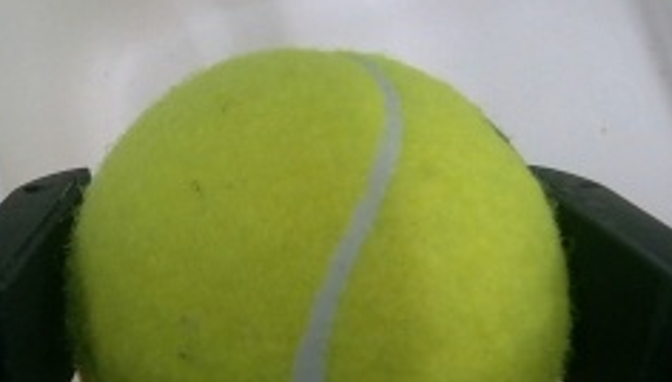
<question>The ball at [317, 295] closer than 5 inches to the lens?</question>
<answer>Yes</answer>
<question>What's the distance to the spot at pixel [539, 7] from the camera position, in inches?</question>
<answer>Maybe 10.4 inches.</answer>
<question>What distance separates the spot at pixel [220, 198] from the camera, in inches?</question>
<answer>It's about 2.7 inches away.</answer>
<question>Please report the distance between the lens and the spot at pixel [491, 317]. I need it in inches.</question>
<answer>Its depth is about 2.8 inches.</answer>
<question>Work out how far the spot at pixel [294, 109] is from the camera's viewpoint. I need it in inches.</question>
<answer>About 2.9 inches from the camera.</answer>
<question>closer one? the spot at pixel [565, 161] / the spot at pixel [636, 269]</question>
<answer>The spot at pixel [636, 269].</answer>
